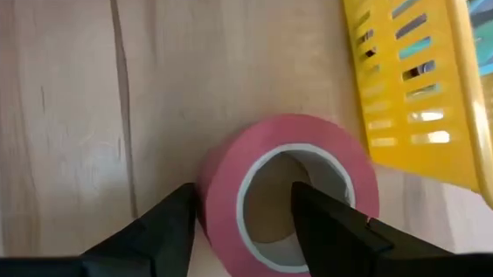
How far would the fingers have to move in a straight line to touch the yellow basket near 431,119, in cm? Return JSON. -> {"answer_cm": 6.4}
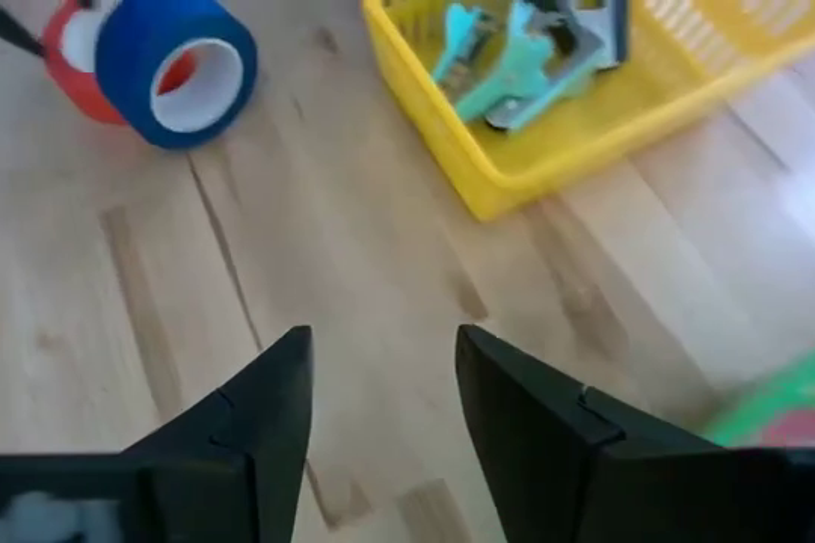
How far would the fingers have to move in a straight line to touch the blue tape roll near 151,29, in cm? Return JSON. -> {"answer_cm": 14.6}
